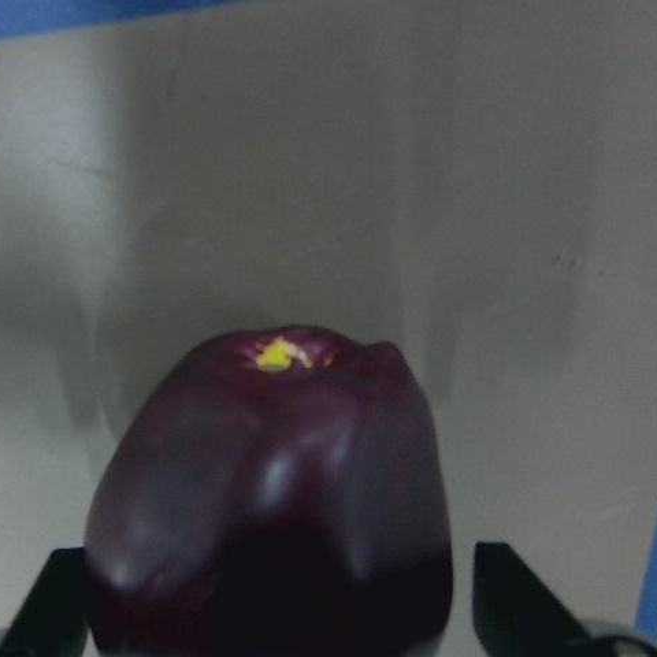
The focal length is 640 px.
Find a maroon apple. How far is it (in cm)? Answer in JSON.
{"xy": [270, 516], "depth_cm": 12.9}
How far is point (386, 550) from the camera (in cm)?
13.6
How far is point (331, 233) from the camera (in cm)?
15.4
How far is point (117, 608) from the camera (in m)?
0.130
